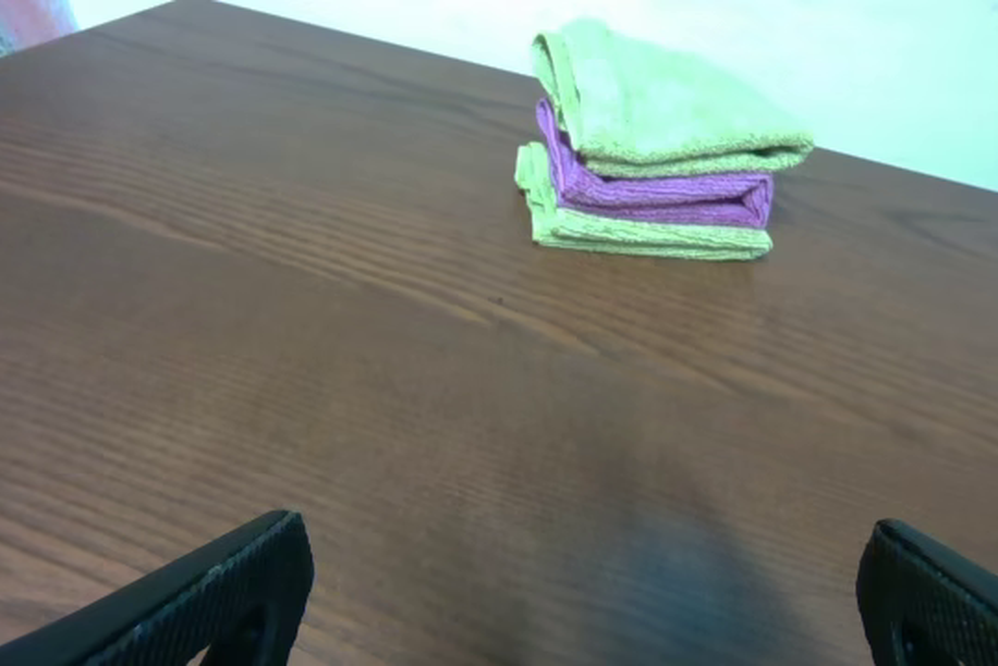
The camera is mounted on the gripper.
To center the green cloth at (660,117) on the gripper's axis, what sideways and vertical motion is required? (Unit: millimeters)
right by 47 mm, up by 31 mm
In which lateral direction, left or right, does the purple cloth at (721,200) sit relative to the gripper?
right
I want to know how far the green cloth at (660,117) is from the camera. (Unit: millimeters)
approximately 351 mm
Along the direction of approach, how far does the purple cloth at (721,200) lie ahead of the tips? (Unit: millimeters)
approximately 306 mm
